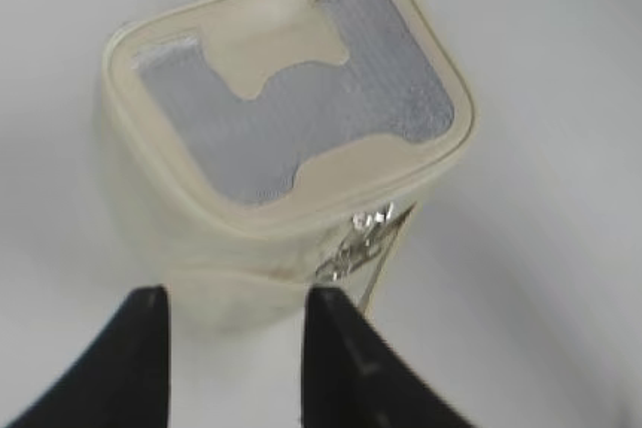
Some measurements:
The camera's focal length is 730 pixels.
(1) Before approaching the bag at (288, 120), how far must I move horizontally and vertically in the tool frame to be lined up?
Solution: 0.028 m right; 0.042 m down
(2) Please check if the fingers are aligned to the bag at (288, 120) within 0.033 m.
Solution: nope
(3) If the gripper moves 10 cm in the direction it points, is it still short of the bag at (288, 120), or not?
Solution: yep
